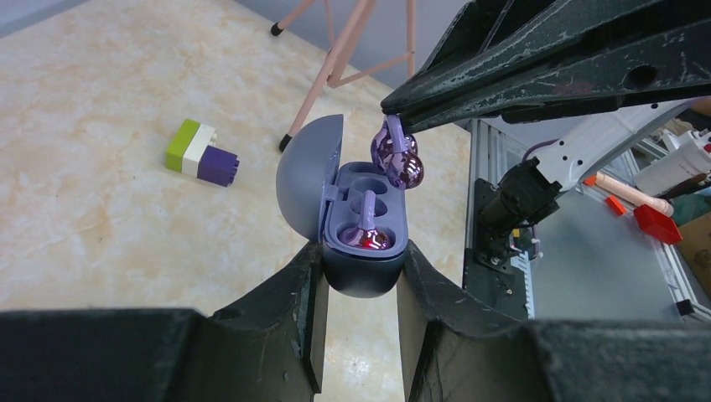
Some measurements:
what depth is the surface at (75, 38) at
Maybe 508 mm.
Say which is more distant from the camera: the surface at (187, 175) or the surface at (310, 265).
The surface at (187, 175) is deeper.
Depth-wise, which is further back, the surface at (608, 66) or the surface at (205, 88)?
The surface at (205, 88) sits farther back.
